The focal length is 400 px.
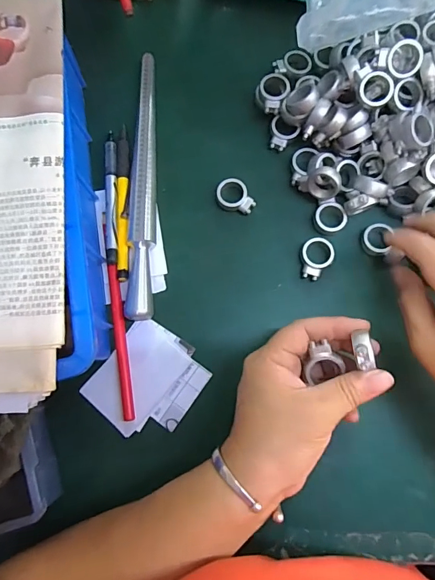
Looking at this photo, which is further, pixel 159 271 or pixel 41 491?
pixel 159 271

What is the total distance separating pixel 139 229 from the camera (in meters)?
0.319

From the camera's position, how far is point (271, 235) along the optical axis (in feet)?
1.102

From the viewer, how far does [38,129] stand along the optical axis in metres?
0.238

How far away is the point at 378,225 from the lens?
32.5 cm

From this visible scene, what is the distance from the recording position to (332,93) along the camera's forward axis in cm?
32.8

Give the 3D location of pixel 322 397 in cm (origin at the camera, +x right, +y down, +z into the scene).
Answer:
(6.2, 6.3, 23.5)

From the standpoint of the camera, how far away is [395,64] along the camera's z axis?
12.16 inches

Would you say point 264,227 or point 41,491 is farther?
point 264,227

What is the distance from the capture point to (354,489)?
0.983 feet

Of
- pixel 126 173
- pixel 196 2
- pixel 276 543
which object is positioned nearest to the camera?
pixel 276 543

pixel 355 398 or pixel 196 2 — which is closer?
pixel 355 398

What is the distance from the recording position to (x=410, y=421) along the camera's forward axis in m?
0.309

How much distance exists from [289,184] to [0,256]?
229mm

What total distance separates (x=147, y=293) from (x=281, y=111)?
7.50 inches

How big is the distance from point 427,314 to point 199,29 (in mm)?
323

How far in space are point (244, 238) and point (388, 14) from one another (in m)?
0.223

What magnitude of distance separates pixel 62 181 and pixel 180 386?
172 mm

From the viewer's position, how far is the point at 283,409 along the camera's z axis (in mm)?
232

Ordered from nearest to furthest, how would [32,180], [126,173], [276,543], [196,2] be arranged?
[32,180] → [276,543] → [126,173] → [196,2]

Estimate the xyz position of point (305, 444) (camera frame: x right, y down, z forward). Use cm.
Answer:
(5.0, 8.8, 22.9)

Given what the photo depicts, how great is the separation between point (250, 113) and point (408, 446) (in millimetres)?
305

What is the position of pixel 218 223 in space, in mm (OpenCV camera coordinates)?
(1, -56, 339)
